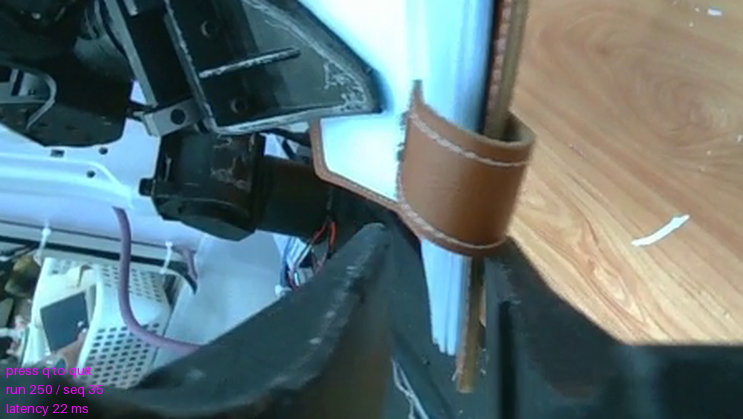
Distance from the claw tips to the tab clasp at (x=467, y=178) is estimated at three centimetres.
